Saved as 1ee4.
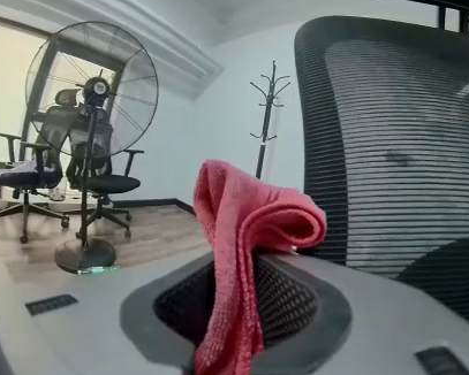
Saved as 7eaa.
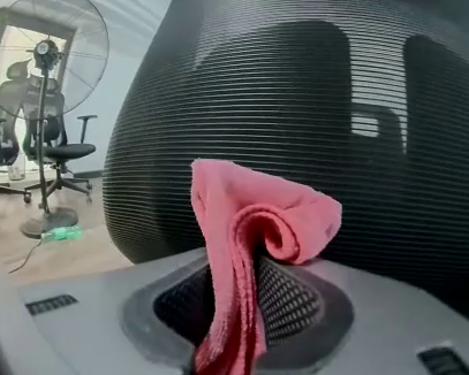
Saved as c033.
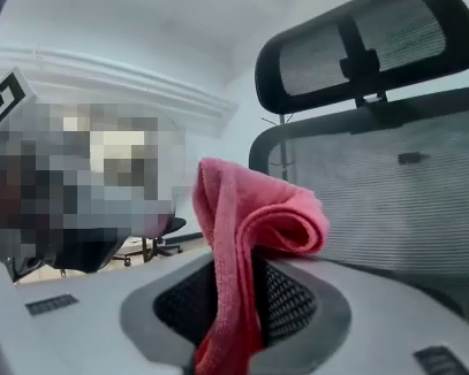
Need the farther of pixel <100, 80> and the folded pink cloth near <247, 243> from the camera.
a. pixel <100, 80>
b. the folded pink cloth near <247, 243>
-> a.
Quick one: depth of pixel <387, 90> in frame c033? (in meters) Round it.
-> 0.2 m
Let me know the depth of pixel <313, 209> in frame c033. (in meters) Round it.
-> 0.1 m
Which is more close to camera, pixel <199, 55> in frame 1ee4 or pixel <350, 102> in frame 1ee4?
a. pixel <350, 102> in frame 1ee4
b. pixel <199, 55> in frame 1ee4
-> a.
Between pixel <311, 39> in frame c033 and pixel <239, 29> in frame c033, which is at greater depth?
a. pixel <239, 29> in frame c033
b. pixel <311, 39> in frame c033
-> a.
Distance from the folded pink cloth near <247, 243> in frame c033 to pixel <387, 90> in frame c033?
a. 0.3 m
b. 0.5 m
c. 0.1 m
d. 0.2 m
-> a.
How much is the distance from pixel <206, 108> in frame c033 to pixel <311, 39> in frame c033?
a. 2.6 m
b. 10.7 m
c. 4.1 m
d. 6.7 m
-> a.
